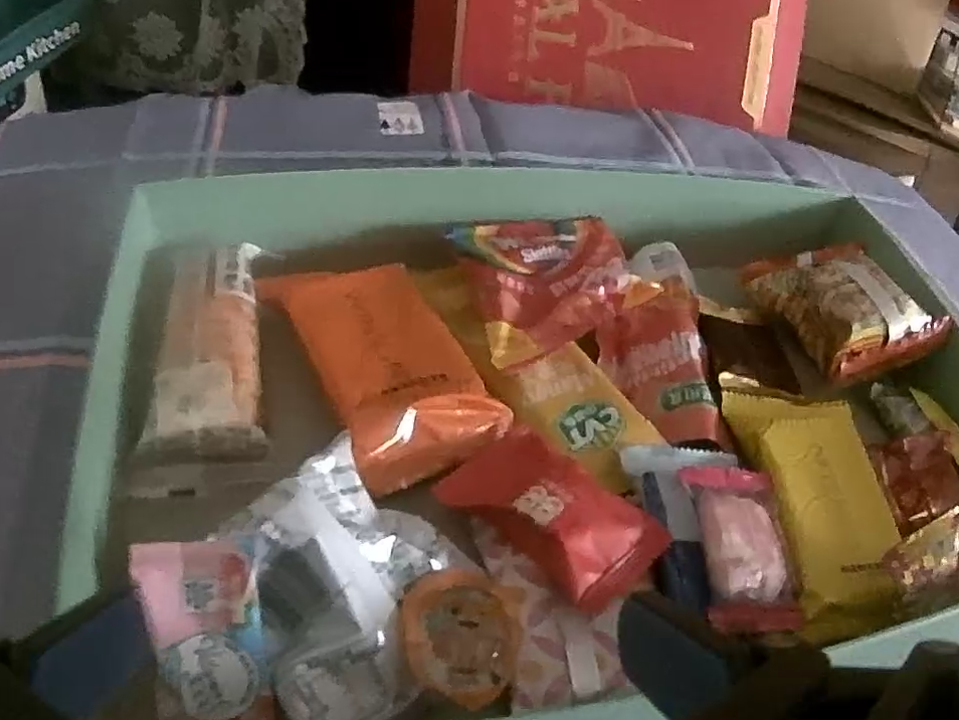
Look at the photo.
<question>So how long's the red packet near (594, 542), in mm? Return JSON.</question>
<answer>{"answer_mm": 72}</answer>
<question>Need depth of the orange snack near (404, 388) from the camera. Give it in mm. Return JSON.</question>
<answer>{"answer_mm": 280}</answer>
